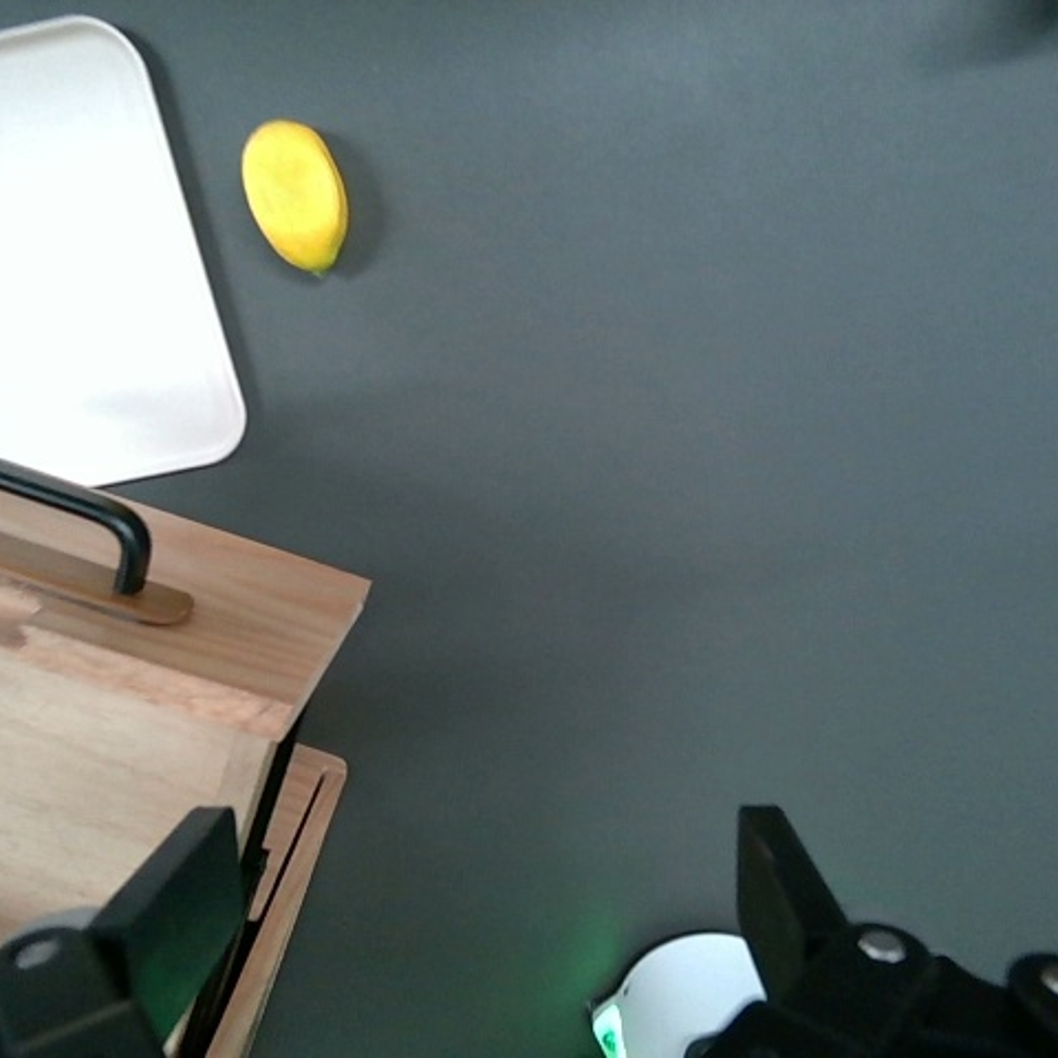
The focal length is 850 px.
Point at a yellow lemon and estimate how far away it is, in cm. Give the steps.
Pixel: (294, 188)
Edge pixels: (254, 218), (338, 176)
Span in pixels = √((338 - 254)² + (218 - 176)²) = 94 px
Real span ≈ 5.6 cm
Depth = focal length · real span / span in pixels = 850 · 5.6 / 94 = 50.6 cm
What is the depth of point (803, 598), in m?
0.610
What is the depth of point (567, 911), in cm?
68.5
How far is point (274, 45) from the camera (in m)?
0.498
